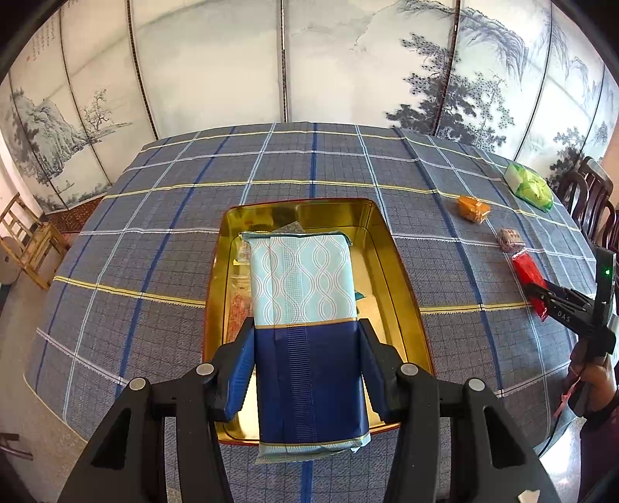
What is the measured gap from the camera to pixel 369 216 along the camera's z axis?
0.883ft

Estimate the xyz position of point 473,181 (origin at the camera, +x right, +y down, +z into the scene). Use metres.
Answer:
(0.346, -0.171, 0.390)

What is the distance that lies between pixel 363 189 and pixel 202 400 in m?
0.348

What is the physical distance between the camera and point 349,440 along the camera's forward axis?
0.280ft

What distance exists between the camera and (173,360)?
0.195 metres

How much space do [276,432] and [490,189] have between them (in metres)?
0.552

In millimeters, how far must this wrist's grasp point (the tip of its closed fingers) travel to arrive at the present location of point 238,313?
102

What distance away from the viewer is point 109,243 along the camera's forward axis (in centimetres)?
28.8

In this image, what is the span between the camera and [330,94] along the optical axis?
56.7 cm

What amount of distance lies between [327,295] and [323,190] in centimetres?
26.2

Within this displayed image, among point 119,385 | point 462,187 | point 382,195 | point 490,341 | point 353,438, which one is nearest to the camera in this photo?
point 353,438

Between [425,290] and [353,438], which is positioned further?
[425,290]

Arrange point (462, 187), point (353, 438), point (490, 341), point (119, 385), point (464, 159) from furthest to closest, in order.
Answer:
point (464, 159)
point (462, 187)
point (490, 341)
point (119, 385)
point (353, 438)

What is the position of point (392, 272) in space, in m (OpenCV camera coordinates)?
(0.084, 0.009, 0.226)

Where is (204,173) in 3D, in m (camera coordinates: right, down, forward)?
(-0.188, -0.162, 0.381)

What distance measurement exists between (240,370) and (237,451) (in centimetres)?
14.3

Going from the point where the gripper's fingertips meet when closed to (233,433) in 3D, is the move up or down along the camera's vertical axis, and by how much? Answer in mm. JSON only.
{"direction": "down", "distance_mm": 110}

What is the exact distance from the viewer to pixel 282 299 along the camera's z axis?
0.113 meters

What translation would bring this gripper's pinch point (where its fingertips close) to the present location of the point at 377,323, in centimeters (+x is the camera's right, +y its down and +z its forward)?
(6.9, 2.4, 9.3)

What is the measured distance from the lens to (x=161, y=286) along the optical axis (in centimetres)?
24.4

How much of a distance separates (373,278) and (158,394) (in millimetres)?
230

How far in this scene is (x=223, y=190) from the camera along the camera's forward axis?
349 mm

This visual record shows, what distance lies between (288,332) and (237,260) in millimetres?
158

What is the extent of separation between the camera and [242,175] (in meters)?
0.372

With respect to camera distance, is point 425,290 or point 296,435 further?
point 425,290

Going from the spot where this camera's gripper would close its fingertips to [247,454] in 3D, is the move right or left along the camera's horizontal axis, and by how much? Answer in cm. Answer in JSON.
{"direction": "left", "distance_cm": 5.1}

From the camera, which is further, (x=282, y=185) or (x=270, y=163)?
(x=270, y=163)
